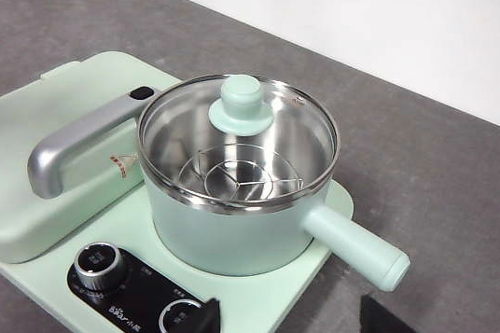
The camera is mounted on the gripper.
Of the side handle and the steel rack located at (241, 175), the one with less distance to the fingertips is the side handle.
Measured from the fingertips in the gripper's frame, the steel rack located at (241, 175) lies 4.3 cm to the left, 3.5 cm down and 25.7 cm forward.
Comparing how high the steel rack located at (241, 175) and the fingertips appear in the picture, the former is higher.
